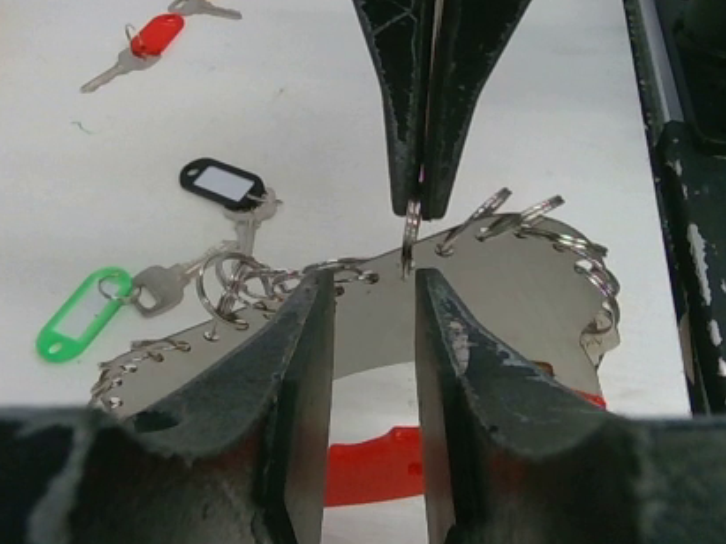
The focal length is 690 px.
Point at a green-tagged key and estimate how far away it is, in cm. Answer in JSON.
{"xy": [76, 324], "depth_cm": 28.5}
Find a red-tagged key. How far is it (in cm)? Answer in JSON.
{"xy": [151, 41], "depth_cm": 43.2}
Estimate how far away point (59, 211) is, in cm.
33.3
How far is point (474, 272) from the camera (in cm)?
15.6
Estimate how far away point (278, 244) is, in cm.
31.7
